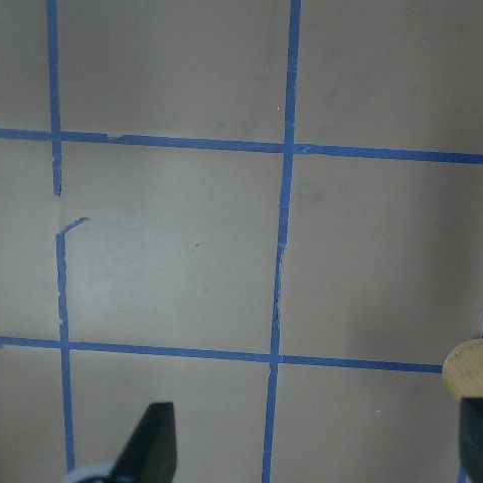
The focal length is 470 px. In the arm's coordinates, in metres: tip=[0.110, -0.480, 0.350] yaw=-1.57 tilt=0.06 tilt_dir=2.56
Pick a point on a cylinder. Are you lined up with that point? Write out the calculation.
Cylinder: pixel (480, 369)
Spot straight below the gripper: (301, 243)
Offset right in the picture: about 0.178 m
Offset up in the picture: about -0.125 m
Picture right, in the arm's axes = (cos(yaw), sin(yaw)) = (cos(-1.57), sin(-1.57)) = (0.001, -1.000)
Picture up, in the arm's axes = (-sin(yaw), cos(yaw)) = (1.000, 0.001)
Move = offset right * picture right + offset up * picture up = 0.178 * (0.001, -1.000) + (-0.125) * (1.000, 0.001) = (-0.125, -0.178) m
New position = tip + move = (0.110, -0.480) + (-0.125, -0.178) = (-0.015, -0.658) m
Distance to move = sqrt((-0.125)^2 + (-0.178)^2) = 0.218 m
Lined up (within 0.02 m)? 0.218 >= 0.02, so no
